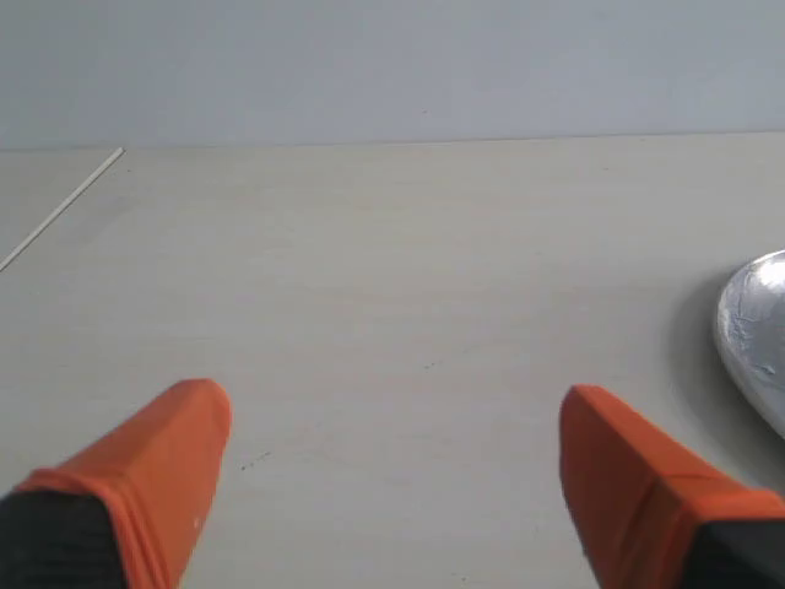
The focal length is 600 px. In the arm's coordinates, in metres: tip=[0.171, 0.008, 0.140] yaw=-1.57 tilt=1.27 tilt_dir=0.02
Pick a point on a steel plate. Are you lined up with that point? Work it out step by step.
Steel plate: at (759, 333)
Going straight down, the gripper lands: below the picture
Offset right in the picture ≈ 0.208 m
Offset up in the picture ≈ 0.191 m
Picture right, in the arm's axes = (cos(yaw), sin(yaw)) = (cos(-1.57), sin(-1.57)) = (0.001, -1.000)
Picture up, in the arm's axes = (-sin(yaw), cos(yaw)) = (1.000, 0.001)
Move = offset right * picture right + offset up * picture up = 0.208 * (0.001, -1.000) + 0.191 * (1.000, 0.001) = (0.191, -0.208) m
New position = tip + move = (0.171, 0.008) + (0.191, -0.208) = (0.362, -0.200) m
Length of the move = sqrt(0.191^2 + (-0.208)^2) = 0.282 m
Lined up (within 0.02 m)? 0.282 >= 0.02, so no
